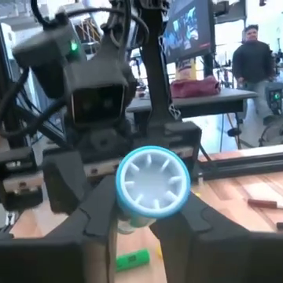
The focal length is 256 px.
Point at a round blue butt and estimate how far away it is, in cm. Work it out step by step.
Pixel: (153, 182)
Endpoints: (150, 146), (154, 222)
Size in pixels = sqrt((154 - 150)**2 + (222 - 146)**2) = 76 px
Physical size ~ 2.2 cm
Distance = focal length * physical size / size in pixels = 256 * 2.2 / 76 = 7.4 cm
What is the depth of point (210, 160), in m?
0.66
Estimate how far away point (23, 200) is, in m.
0.22
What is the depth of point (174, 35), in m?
1.05
